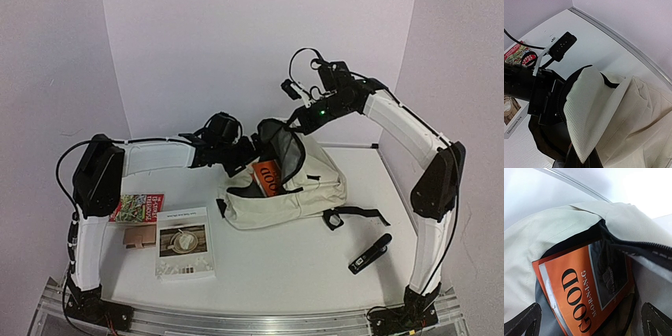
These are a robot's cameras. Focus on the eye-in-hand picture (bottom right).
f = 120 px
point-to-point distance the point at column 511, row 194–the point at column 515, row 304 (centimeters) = 20.0
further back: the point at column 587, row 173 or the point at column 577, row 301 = point at column 587, row 173
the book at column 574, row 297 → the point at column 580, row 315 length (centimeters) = 3.6
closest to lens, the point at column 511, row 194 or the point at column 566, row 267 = point at column 566, row 267
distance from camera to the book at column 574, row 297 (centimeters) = 16.9
